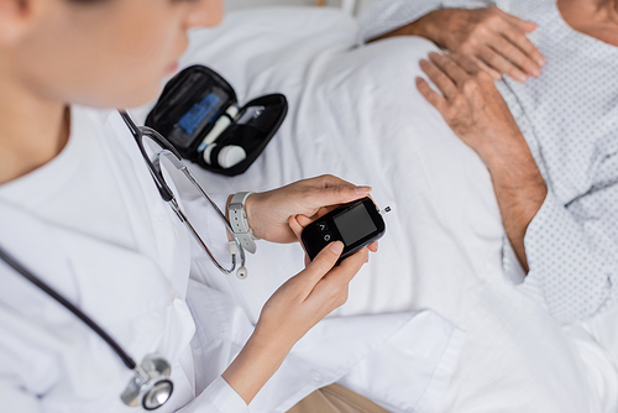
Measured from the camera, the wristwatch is 59.0 centimetres away.
